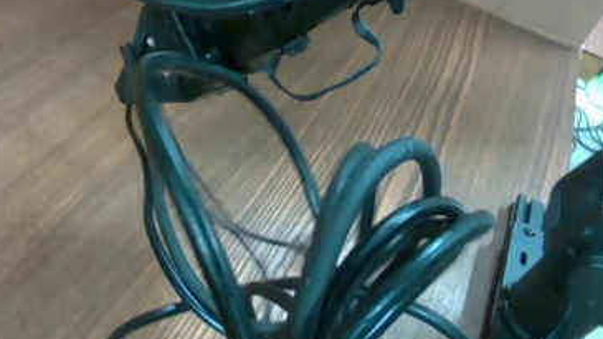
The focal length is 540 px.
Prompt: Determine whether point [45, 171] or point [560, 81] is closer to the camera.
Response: Point [45, 171].

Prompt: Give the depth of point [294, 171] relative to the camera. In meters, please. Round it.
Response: 0.51 meters.

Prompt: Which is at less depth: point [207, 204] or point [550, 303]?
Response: Point [550, 303].

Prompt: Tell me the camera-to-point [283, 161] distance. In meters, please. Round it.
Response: 0.52 meters.

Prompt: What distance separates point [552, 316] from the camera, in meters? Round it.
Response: 0.38 meters.

